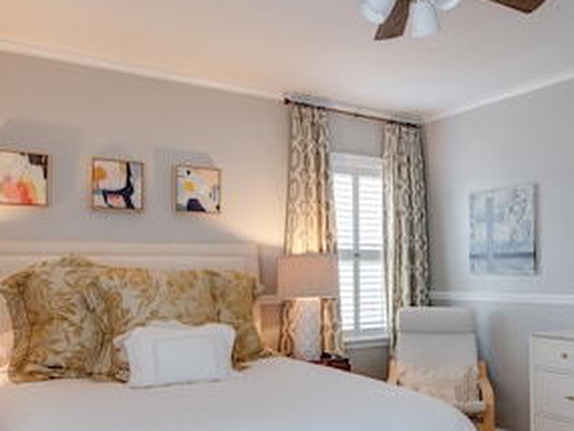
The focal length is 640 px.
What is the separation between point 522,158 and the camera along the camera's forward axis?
4.36 m

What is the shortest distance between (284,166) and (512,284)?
1848mm

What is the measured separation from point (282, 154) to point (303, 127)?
24 cm

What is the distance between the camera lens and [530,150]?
14.1 feet

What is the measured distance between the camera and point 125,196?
4.11 meters

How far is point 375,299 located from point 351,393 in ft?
8.05

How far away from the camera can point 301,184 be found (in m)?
4.62

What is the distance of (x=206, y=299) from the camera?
356cm

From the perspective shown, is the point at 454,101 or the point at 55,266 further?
the point at 454,101

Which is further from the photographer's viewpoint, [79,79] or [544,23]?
[79,79]

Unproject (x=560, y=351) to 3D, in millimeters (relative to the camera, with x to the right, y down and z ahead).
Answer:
(1563, 773, 3408)

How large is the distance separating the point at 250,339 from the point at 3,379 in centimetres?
120

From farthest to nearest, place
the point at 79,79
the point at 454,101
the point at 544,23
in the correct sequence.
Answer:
the point at 454,101
the point at 79,79
the point at 544,23

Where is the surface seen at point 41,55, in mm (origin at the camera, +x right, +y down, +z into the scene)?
(-1377, -903, 3946)

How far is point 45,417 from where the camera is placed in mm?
2312

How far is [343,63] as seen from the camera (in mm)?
4002

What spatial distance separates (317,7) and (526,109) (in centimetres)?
193

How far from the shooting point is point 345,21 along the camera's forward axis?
335 cm

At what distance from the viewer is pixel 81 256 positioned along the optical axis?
387 centimetres

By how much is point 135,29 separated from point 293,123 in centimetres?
138

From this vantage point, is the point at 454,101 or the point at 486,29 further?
the point at 454,101

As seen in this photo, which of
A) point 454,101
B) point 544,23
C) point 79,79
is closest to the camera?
point 544,23

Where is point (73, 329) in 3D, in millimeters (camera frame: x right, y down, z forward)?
(-1014, 559, 3210)
